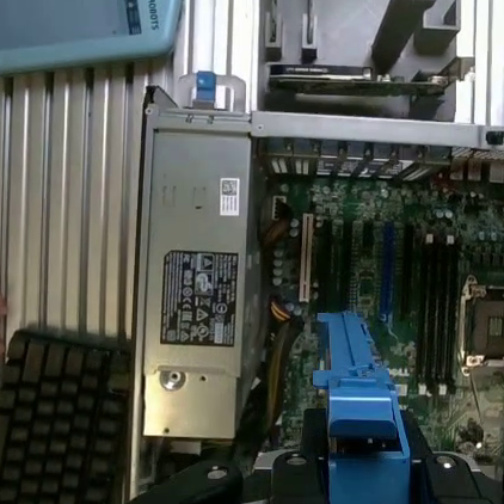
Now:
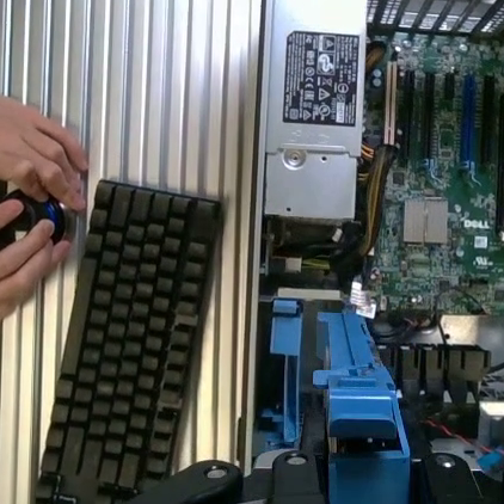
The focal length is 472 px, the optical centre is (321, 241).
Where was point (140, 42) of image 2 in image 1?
[57, 187]
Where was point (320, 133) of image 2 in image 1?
[199, 354]
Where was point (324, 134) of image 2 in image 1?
[202, 355]
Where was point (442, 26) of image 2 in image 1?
[360, 176]
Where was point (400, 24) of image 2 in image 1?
[318, 171]
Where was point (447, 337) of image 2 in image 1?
hidden
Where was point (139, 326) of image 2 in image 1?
[53, 482]
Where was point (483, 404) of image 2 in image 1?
out of view
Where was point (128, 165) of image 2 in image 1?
[46, 311]
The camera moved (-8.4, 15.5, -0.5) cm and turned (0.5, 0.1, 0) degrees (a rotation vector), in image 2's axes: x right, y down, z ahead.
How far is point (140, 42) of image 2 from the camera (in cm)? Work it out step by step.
Match in image 1: (57, 187)
Lens distortion: small
Corrected for the turn = (57, 187) rotated by (-0.5, -0.1, 0) degrees = (56, 191)
Disparity in y = 191 − 42 = 149 px
Pixels from centre = 191 − 241 = -50 px
Depth = (focal length × move down − pixels from centre × move ahead) / disparity = (472 × 15.5 − (-50) × (-0.5)) / 149 = (7316 − 25) / 149 = 7291 / 149 = 48.9 cm
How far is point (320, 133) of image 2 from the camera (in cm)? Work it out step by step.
Match in image 1: (199, 354)
Lens distortion: small
Corrected for the turn = (199, 354) rotated by (-0.5, -0.1, 0) degrees = (198, 358)
Disparity in y = 358 − 133 = 225 px
Pixels from centre = 358 − 241 = 117 px
Depth = (focal length × move down − pixels from centre × move ahead) / disparity = (472 × 15.5 − 117 × (-0.5)) / 225 = (7316 − (-58.5)) / 225 = 7374.5 / 225 = 32.8 cm
